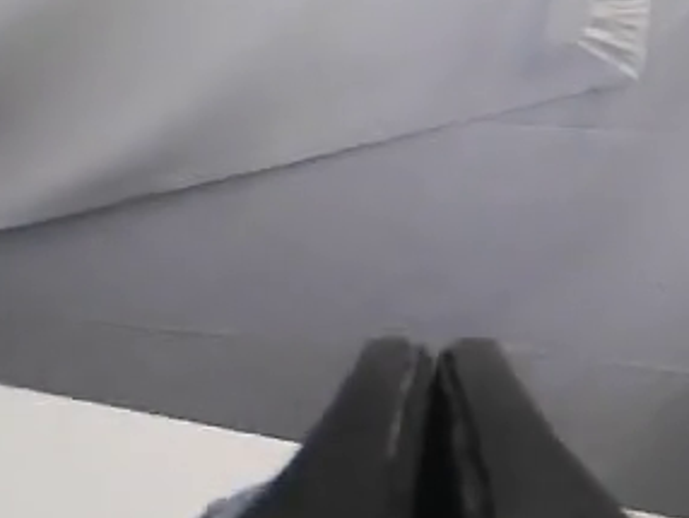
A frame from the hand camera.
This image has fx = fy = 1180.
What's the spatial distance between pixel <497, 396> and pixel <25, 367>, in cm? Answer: Somewhere around 128.9 cm.
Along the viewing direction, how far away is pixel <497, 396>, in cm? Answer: Estimated at 10.5 cm.
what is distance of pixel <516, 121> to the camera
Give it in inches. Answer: Around 45.2 in.
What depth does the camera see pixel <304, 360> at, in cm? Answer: Roughly 126.9 cm from the viewpoint.
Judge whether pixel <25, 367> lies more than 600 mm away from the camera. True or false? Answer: True
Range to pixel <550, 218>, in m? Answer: Estimated at 1.172 m.
